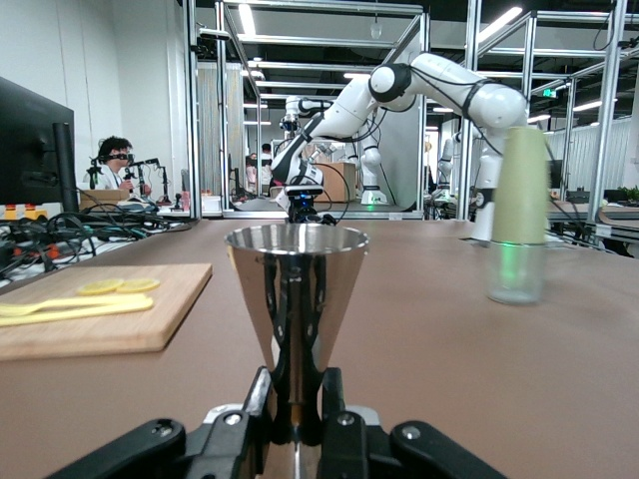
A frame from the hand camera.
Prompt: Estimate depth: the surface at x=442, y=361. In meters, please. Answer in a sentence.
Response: Relative to the camera, the surface at x=442, y=361 sits at a depth of 0.35 meters.

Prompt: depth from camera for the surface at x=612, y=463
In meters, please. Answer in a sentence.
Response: The surface at x=612, y=463 lies at roughly 0.22 meters from the camera.

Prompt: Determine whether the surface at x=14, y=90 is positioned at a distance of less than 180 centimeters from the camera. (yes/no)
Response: Yes

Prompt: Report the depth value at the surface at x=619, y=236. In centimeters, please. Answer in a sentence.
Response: The camera is separated from the surface at x=619, y=236 by 164 centimeters.

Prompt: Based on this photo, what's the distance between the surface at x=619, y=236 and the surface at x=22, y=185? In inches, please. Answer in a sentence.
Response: The 3D distance between the surface at x=619, y=236 and the surface at x=22, y=185 comes to 86 inches.

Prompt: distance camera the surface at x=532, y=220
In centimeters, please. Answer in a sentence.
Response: The surface at x=532, y=220 is at a depth of 50 centimeters.

